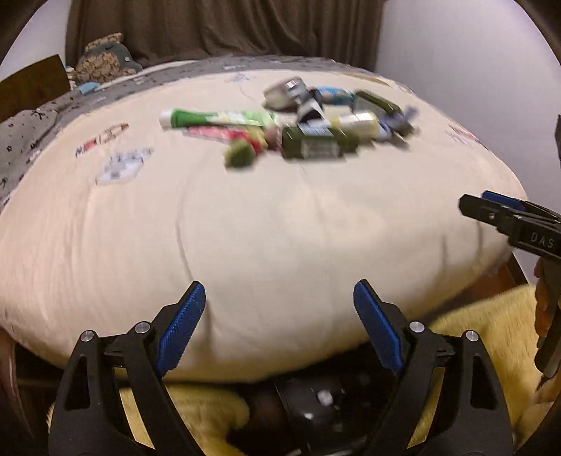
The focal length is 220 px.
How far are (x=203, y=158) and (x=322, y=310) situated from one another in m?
0.170

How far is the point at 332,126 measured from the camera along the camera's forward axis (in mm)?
214

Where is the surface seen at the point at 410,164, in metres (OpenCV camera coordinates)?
(0.150, -0.072, 0.213)

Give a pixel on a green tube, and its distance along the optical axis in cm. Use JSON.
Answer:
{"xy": [217, 118], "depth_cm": 24.2}

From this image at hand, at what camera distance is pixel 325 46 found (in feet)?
4.083

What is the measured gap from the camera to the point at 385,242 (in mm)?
147

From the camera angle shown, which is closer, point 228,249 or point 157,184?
point 228,249

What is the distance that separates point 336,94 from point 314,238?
31.6 cm

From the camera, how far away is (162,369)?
5.4cm

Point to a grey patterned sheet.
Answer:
[31, 140]

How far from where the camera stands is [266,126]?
0.790 ft

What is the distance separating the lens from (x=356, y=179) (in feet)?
0.598

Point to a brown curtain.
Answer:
(228, 27)

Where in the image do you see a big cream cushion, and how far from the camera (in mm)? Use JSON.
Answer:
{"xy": [245, 228], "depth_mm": 144}

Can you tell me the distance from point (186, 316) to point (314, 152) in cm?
17.5

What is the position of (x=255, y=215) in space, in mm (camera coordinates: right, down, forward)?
(-18, -7, 150)

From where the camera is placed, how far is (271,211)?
0.502 feet

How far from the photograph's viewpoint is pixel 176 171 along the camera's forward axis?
0.178m

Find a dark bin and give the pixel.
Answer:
(315, 403)

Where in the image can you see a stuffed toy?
[105,56]

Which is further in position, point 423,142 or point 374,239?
point 423,142

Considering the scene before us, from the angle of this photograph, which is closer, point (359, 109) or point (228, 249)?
point (228, 249)

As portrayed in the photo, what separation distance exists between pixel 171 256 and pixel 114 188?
113mm
